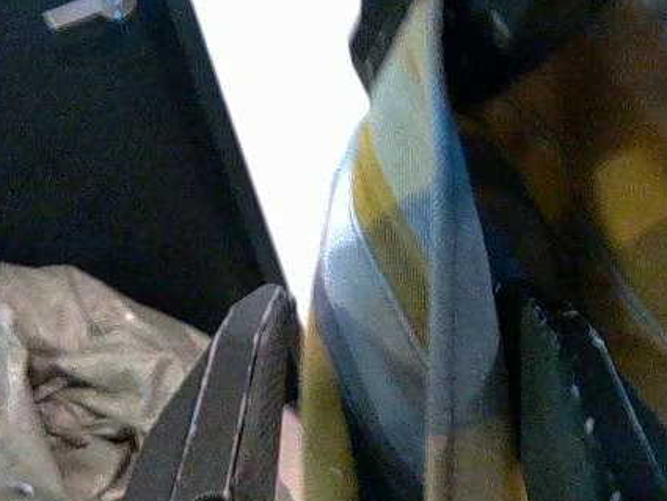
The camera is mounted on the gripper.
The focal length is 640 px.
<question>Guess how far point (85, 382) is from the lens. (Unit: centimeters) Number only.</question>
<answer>82</answer>
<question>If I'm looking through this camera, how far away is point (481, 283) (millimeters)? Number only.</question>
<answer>85</answer>
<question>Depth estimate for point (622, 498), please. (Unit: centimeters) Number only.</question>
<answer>7</answer>
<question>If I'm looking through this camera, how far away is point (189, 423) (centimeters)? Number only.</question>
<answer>8</answer>
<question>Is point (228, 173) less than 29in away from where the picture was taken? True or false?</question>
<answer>false</answer>
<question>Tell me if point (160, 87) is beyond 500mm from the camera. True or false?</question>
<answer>true</answer>
